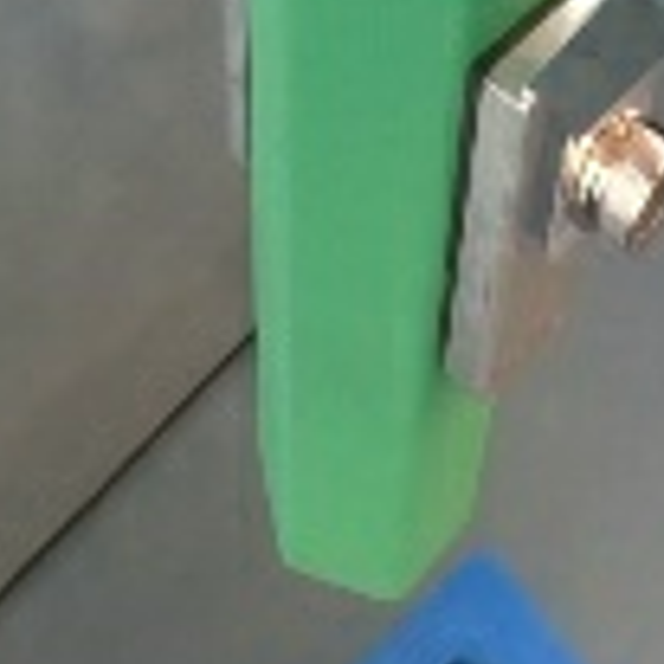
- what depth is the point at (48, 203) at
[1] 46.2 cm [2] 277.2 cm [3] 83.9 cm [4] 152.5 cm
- [1] 46.2 cm
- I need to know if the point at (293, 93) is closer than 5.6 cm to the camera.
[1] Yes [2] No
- [2] No
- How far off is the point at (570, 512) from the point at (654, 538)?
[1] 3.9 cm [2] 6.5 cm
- [1] 3.9 cm
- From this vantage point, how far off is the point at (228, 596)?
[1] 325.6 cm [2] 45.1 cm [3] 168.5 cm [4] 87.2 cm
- [2] 45.1 cm
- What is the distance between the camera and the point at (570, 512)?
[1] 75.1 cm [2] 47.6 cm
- [2] 47.6 cm
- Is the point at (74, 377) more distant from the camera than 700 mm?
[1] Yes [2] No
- [2] No
